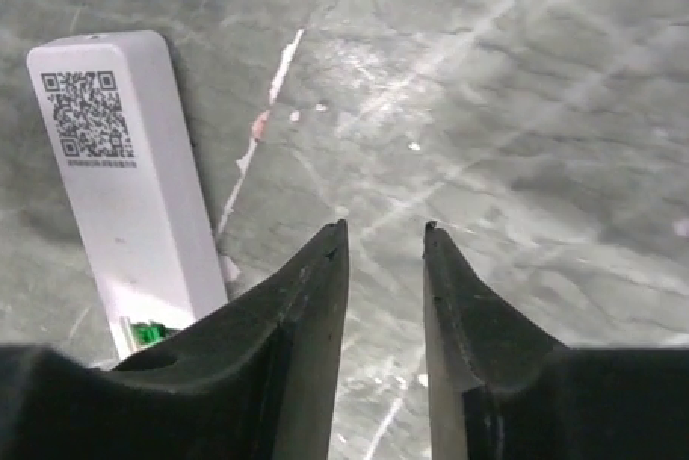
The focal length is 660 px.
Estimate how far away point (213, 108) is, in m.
0.197
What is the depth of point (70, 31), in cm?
20.1
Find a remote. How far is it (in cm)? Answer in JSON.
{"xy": [126, 191], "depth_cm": 19.0}
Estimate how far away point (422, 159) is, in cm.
18.5
